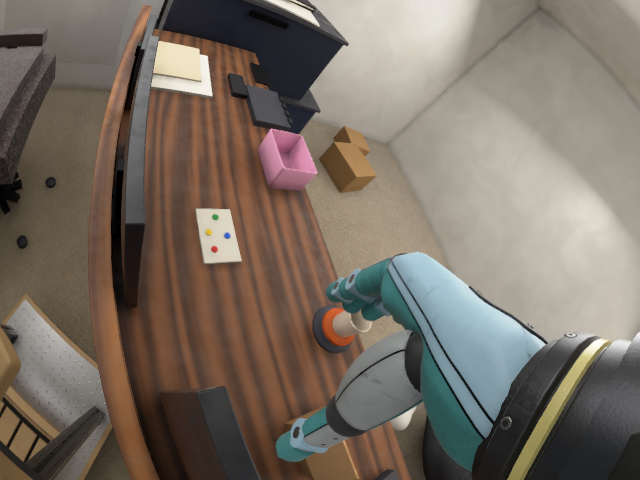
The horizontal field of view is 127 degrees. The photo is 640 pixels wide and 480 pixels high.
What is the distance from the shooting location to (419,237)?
8.971ft

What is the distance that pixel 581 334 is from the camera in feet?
0.17

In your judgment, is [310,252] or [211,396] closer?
[211,396]

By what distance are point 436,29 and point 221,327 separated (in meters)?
2.76

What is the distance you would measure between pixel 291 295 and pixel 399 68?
2.52 meters

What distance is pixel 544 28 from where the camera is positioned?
169.6cm

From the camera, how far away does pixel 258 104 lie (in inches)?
36.76

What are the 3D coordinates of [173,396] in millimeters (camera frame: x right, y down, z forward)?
(-157, 168, 250)

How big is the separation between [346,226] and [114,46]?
6.807ft

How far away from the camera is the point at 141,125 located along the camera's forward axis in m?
0.29

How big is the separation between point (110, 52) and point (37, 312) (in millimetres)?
1566

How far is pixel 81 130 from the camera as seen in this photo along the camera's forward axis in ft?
3.93

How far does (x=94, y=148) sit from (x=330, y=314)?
1.57 meters

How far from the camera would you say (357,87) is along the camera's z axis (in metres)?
2.42

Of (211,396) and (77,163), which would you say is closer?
(211,396)

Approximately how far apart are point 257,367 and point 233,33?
1356 mm

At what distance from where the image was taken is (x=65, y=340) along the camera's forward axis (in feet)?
2.25

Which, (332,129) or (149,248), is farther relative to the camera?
(332,129)

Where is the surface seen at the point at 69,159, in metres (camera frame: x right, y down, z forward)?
(-1.350, -0.434, 1.096)

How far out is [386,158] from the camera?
3194mm

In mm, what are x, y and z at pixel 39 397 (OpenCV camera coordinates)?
(-937, 526, 525)

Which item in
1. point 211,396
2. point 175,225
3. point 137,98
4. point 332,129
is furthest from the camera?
point 332,129

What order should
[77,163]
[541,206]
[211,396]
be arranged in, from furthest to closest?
[541,206]
[77,163]
[211,396]
